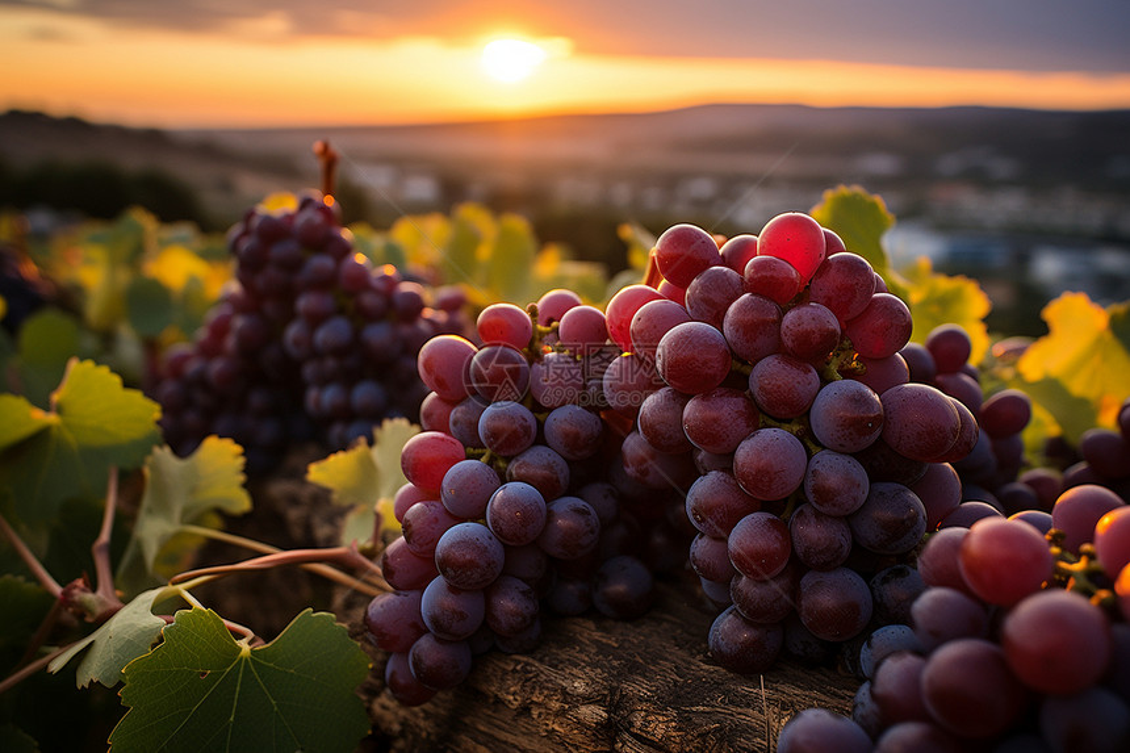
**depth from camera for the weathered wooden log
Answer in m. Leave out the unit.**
0.265

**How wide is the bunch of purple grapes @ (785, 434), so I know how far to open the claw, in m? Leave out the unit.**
0.091

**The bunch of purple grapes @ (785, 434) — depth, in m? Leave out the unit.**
0.237

